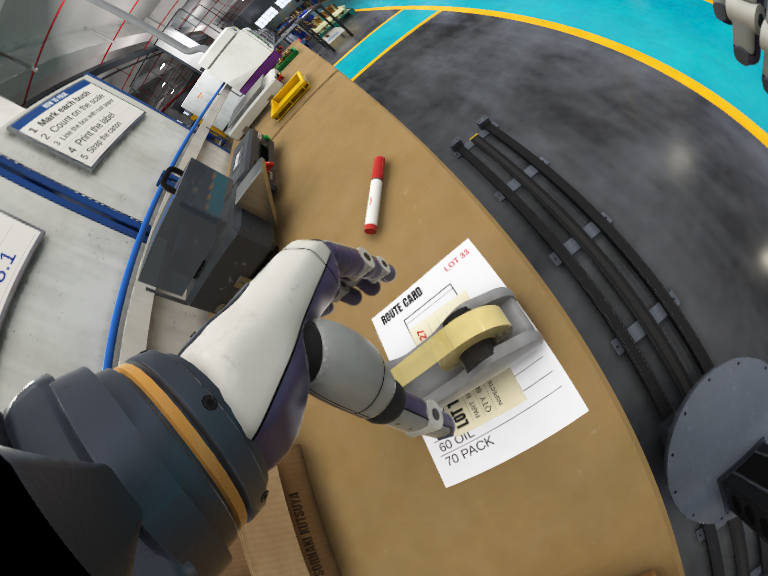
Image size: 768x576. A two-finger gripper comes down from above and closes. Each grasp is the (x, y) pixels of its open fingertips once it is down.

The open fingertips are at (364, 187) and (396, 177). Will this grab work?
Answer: Yes

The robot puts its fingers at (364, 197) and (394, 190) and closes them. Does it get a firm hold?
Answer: Yes

